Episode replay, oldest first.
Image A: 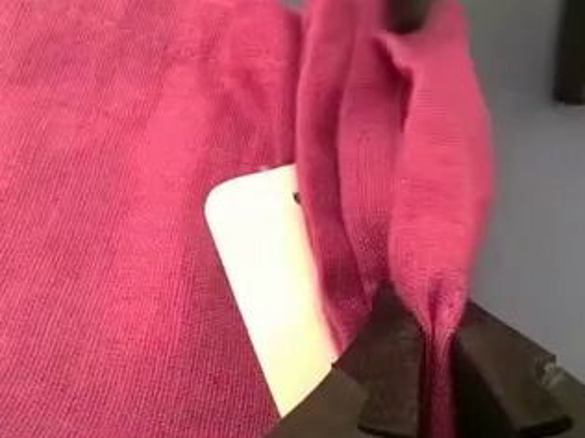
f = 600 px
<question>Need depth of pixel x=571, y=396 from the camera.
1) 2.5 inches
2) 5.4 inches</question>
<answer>1</answer>
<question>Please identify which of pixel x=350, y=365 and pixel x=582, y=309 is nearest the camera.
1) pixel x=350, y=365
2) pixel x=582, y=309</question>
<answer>1</answer>
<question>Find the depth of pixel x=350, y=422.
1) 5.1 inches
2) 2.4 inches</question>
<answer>2</answer>
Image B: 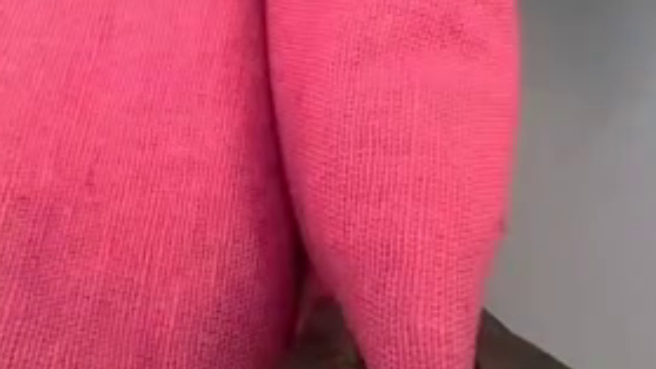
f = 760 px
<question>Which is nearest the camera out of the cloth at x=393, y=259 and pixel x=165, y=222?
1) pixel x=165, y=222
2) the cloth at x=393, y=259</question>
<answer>2</answer>
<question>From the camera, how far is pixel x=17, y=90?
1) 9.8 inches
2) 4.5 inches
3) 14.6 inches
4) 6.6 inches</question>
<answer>2</answer>
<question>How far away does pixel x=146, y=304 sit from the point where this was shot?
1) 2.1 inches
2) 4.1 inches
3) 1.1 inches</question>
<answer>2</answer>
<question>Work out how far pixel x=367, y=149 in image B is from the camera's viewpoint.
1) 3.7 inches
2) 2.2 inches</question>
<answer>1</answer>
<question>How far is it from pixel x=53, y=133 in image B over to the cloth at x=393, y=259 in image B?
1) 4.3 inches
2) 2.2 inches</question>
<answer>2</answer>
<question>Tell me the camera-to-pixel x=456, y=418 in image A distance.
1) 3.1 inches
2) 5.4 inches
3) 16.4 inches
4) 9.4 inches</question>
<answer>1</answer>
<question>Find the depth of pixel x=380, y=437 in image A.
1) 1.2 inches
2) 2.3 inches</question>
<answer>2</answer>
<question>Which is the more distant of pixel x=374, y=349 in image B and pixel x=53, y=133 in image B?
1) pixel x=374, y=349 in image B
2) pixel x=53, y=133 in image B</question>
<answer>2</answer>
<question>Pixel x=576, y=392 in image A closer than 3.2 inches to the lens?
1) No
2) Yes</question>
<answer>2</answer>
